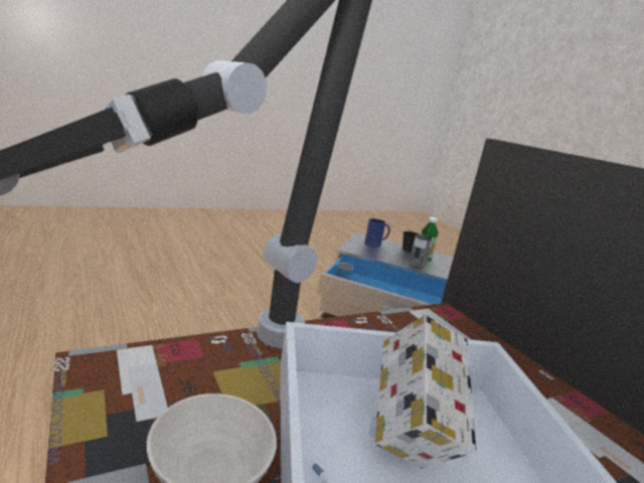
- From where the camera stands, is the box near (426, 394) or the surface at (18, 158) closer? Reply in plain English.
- Pretty sure it's the surface at (18, 158).
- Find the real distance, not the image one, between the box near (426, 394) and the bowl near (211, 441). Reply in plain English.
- roughly 0.234 m
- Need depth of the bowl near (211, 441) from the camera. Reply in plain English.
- Close to 0.462 m.
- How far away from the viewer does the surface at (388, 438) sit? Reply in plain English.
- Close to 0.455 m.
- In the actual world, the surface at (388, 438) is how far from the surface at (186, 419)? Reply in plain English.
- Just about 0.216 m.
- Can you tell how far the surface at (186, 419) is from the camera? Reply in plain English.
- Approximately 0.457 m.
